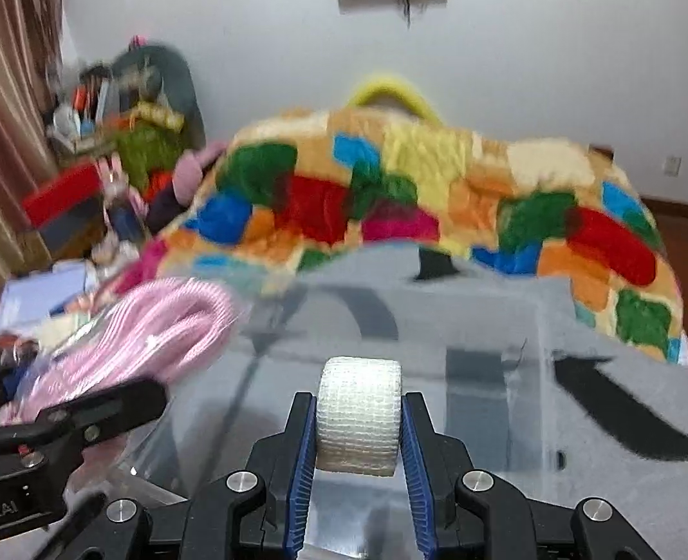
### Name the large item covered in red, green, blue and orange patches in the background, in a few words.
A colourful patterned blanket

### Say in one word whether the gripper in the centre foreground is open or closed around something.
Closed

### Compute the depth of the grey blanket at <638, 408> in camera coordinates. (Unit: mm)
about 205 millimetres

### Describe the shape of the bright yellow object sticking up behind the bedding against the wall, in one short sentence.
It is a curved arch.

